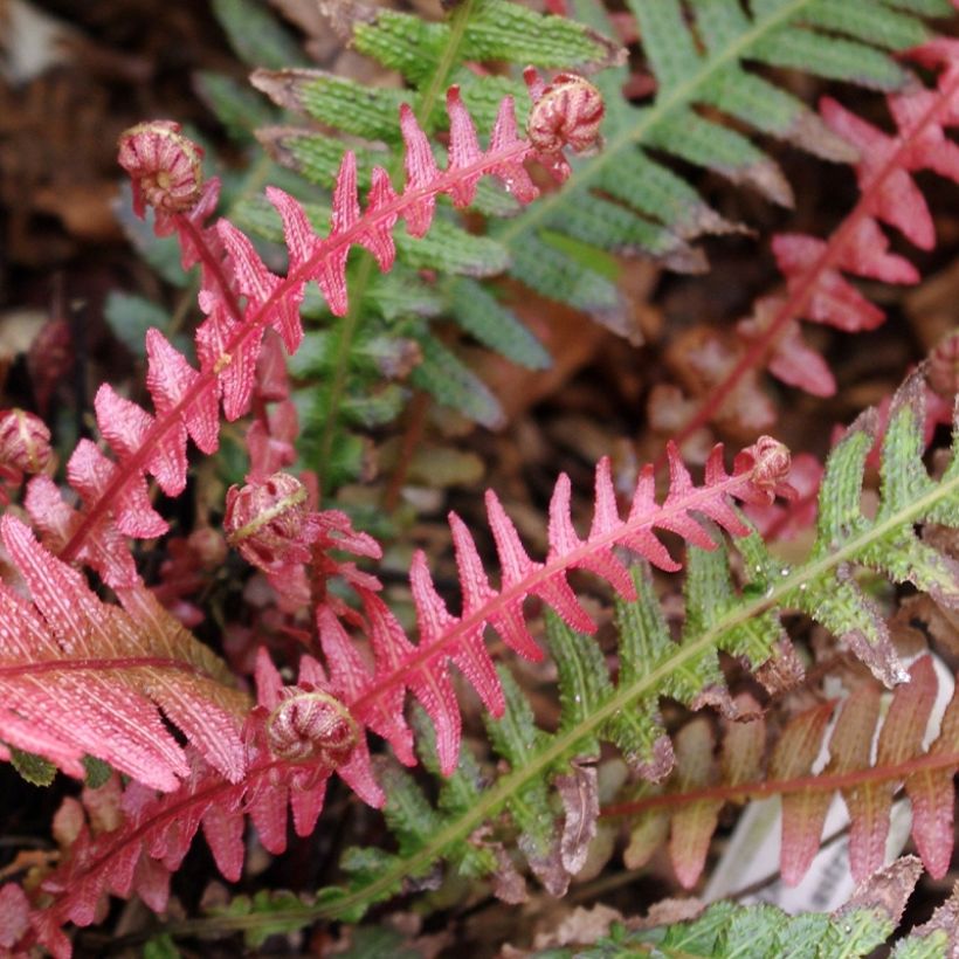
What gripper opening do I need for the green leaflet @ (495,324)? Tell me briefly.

Maybe 0.6cm.

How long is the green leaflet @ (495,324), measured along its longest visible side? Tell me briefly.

Somewhere around 1.9cm.

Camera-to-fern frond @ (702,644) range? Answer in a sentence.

It's 23.8cm away.

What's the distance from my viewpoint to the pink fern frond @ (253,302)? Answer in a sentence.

The camera is 21.8cm from the pink fern frond @ (253,302).

